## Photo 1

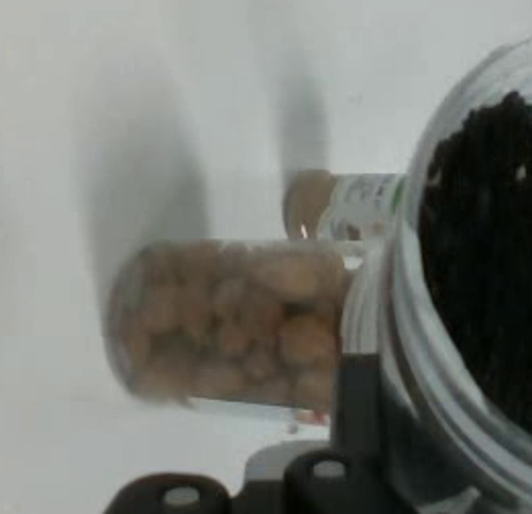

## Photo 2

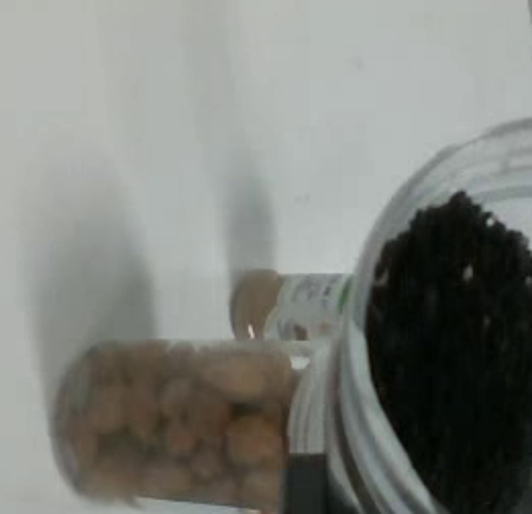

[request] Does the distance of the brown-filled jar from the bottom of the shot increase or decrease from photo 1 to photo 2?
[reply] decrease
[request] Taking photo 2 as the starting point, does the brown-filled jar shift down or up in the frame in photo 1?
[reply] up
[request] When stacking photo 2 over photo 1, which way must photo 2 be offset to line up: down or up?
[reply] up
